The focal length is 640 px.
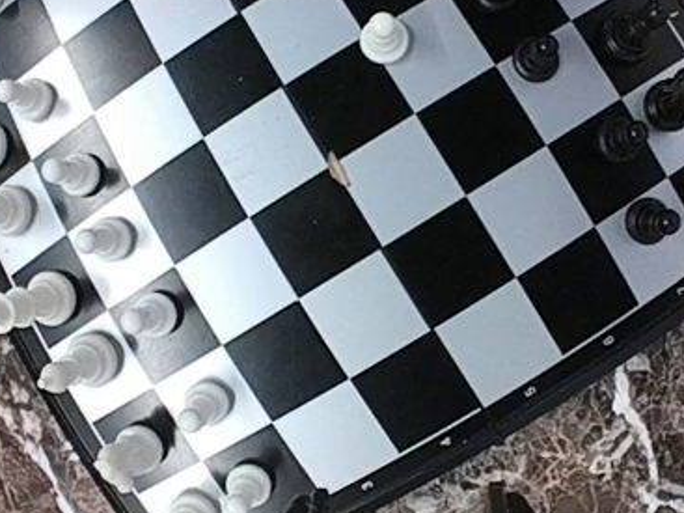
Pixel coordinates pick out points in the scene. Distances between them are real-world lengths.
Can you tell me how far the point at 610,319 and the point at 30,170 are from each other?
8.46 inches

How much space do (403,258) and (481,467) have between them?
8.6 centimetres

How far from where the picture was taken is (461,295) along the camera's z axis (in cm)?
20.6

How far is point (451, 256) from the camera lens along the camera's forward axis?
8.10 inches

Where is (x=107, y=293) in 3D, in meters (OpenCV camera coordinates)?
(-0.084, 0.014, 0.220)

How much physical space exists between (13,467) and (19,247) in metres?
0.102

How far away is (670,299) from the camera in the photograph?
19.9cm

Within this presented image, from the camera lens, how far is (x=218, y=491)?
0.221 metres

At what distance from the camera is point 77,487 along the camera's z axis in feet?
0.805

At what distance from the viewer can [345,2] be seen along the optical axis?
204 mm

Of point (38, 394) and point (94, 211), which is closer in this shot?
point (94, 211)

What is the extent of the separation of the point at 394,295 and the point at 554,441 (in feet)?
0.276

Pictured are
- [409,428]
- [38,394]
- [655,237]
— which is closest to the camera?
[655,237]

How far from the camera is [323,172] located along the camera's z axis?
0.208 m

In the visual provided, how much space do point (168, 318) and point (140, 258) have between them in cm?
2.4

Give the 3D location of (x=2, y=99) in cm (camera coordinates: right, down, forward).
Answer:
(-12.6, -5.4, 20.8)

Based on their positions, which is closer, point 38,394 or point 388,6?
point 388,6

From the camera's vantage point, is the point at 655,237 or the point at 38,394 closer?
the point at 655,237

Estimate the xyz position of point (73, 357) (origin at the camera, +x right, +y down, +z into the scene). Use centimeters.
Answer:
(-9.3, 3.6, 20.7)

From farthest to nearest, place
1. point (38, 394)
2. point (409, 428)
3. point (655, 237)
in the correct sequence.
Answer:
point (38, 394)
point (409, 428)
point (655, 237)

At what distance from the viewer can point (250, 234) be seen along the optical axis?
0.696 feet

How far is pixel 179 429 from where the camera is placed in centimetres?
22.0

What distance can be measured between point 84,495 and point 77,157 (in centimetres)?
14.0
